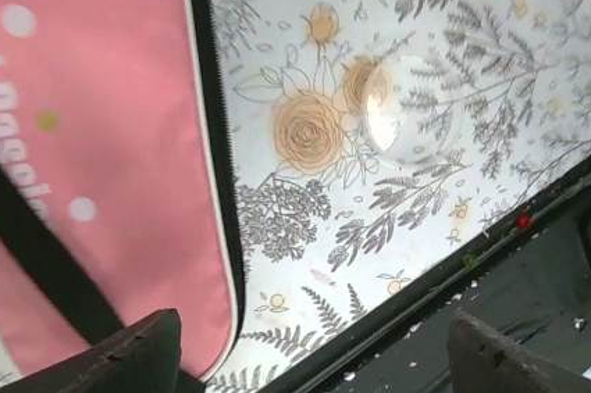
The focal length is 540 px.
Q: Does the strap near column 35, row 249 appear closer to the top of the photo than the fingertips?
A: Yes
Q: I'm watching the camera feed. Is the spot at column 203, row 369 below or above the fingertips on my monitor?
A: Below
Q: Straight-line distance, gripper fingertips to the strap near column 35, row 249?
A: 0.130 m
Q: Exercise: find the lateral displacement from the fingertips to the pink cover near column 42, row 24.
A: Left 0.109 m
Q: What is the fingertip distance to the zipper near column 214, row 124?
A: 0.137 m
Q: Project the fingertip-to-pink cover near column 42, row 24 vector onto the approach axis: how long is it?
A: 0.127 m
